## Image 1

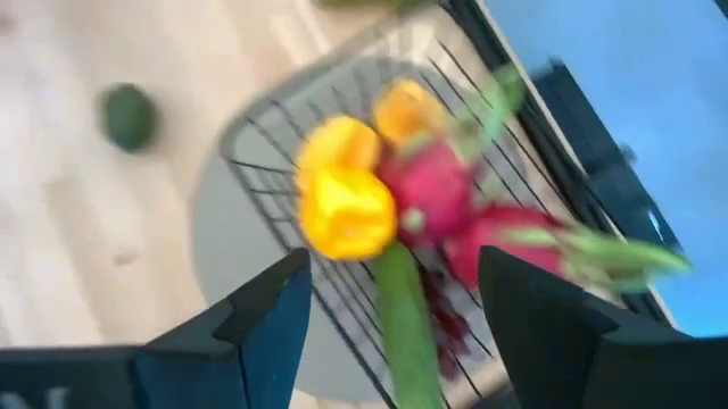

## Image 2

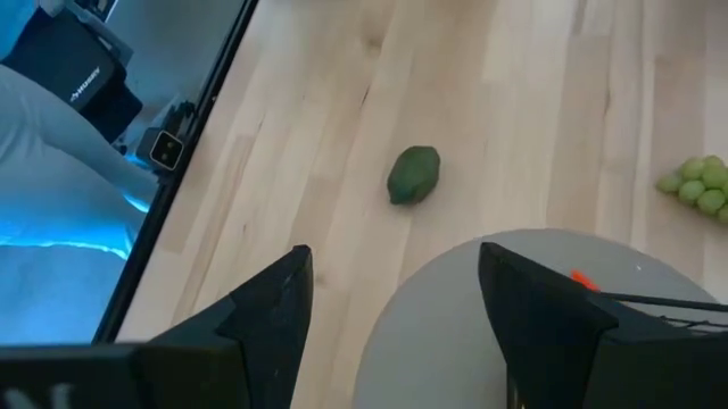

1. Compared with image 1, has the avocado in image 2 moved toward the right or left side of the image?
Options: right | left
right
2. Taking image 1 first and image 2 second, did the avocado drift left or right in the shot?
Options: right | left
right
